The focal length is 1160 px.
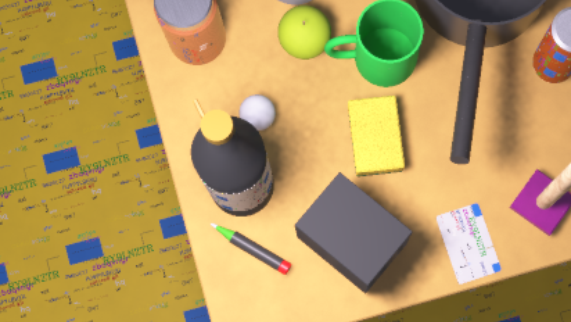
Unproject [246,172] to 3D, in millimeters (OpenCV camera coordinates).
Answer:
(-40, 12, 1192)

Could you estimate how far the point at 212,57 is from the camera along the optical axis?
55.51 inches

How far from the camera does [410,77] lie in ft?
4.63

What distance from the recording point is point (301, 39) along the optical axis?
136.9 centimetres

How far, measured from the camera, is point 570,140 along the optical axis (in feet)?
4.55

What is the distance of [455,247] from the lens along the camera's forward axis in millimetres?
1366

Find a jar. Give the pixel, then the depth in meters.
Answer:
(190, 18), 1.290 meters

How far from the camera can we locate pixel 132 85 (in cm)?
217.2

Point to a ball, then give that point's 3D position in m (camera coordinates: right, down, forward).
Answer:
[258, 111], at (-0.031, -0.057, 1.367)

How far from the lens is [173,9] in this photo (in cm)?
129.4

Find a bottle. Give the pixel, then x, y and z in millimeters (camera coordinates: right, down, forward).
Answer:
(232, 164), at (-53, 4, 1171)

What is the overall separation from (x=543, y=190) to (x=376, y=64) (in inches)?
9.46

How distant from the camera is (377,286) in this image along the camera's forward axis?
4.465 feet

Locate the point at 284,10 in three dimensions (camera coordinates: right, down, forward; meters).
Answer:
(0.000, -0.183, 1.435)
